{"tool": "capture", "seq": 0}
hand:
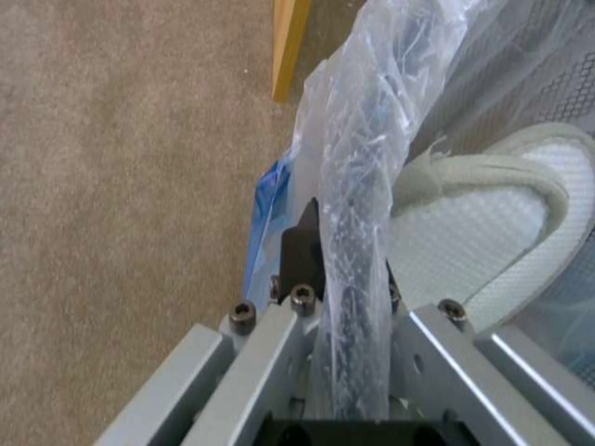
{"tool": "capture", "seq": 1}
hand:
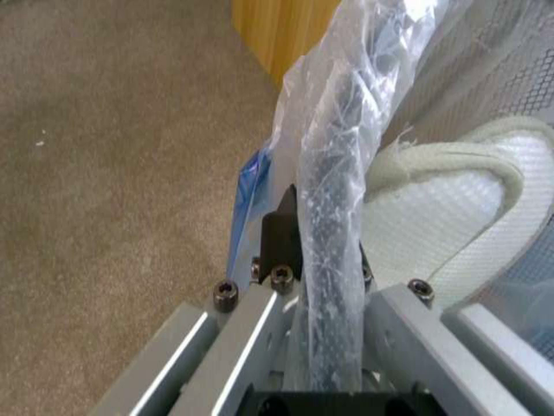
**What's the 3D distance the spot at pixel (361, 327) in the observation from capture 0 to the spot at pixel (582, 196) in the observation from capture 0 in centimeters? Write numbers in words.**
Eighteen centimetres.

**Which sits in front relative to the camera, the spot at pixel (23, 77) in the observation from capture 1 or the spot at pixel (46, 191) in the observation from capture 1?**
The spot at pixel (46, 191) in the observation from capture 1.

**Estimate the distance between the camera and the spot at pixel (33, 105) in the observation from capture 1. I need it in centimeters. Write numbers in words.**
Fifty-eight centimetres.

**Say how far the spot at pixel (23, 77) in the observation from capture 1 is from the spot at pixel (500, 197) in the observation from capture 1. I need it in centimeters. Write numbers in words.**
Eighty-six centimetres.

